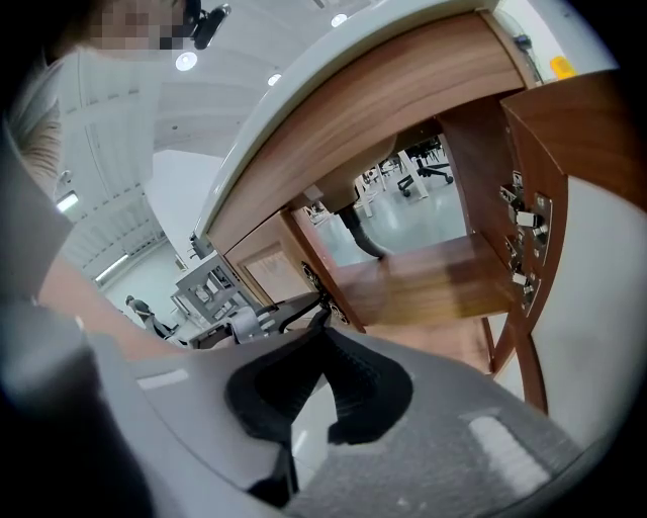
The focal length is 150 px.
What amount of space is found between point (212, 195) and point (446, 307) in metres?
0.424

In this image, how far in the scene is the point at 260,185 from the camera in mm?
171

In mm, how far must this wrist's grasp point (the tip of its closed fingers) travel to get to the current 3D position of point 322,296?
124

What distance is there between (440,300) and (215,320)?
49.06 inches

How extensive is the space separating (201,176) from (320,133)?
4297mm

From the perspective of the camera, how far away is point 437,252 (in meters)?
0.312

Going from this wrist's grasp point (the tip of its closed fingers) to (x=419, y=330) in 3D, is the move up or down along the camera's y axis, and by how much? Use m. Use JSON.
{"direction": "down", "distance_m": 0.074}

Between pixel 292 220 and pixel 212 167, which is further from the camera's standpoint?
pixel 212 167

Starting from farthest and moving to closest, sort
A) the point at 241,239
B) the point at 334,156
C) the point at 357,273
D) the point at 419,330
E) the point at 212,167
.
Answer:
1. the point at 212,167
2. the point at 357,273
3. the point at 241,239
4. the point at 419,330
5. the point at 334,156

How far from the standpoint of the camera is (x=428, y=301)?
0.239 m

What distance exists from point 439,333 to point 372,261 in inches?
11.06

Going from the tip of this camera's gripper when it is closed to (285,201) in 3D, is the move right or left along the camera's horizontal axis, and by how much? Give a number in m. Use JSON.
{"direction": "left", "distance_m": 0.038}

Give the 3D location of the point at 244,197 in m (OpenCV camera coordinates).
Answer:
(-0.114, -0.079, 0.194)

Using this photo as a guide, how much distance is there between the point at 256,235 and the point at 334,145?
180 millimetres

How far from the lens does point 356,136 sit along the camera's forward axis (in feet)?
0.337

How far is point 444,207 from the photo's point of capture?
2.542 feet

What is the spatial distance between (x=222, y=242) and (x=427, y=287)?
1.460 feet

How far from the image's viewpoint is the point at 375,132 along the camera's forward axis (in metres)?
0.095

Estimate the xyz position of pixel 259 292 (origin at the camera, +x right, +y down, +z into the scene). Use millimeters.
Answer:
(-172, 105, 377)

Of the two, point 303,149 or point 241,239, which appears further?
point 241,239

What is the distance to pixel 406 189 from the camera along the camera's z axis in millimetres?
1259

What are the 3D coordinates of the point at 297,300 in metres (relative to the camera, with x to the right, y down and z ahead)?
(-0.038, 0.069, 0.212)

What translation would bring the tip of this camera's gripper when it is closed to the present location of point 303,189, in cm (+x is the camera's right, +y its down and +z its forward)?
(-1.4, -12.0, 4.6)

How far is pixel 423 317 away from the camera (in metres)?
0.224

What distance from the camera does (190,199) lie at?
8.085 feet

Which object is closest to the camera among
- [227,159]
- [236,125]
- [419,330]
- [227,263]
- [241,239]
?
[227,159]

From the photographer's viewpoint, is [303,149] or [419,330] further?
[419,330]
